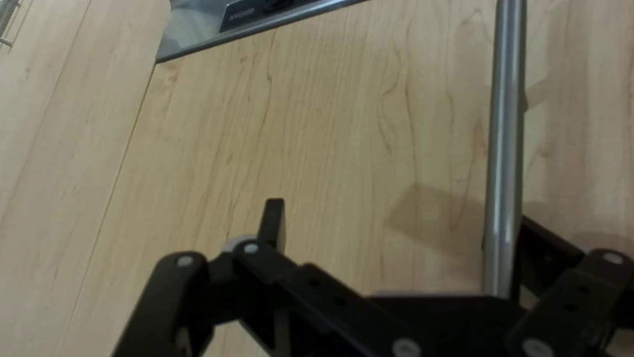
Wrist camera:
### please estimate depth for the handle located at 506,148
It's 0.134 m away.

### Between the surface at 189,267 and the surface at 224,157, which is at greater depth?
The surface at 224,157.

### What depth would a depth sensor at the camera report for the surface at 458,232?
I'd say 0.169 m.

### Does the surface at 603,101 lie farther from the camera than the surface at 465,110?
no

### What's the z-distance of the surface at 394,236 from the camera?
That's 0.185 m.

